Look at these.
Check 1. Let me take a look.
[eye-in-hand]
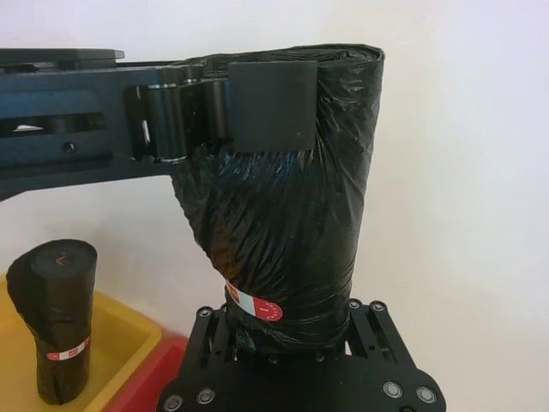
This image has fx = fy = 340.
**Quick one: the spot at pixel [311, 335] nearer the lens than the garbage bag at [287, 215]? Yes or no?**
no

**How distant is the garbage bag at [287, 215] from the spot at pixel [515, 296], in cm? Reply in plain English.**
Approximately 22.9cm.

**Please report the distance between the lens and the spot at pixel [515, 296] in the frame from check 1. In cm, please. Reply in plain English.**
Somewhere near 23.3cm.

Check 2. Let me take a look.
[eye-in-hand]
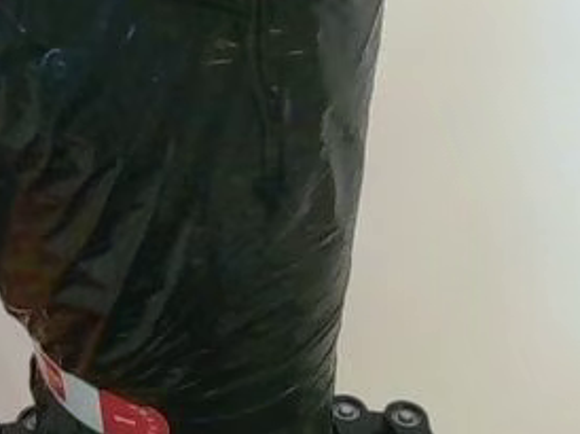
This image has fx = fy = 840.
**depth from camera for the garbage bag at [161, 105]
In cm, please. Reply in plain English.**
That's 7.8cm.

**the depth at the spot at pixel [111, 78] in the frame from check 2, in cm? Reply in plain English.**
7.5cm.

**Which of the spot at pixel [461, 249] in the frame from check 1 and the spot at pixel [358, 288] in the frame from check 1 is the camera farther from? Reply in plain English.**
The spot at pixel [358, 288] in the frame from check 1 is deeper.

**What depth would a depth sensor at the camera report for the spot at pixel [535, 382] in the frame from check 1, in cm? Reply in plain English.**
Somewhere near 25.1cm.

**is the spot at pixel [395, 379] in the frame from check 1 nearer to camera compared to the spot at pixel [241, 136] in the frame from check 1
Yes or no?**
no

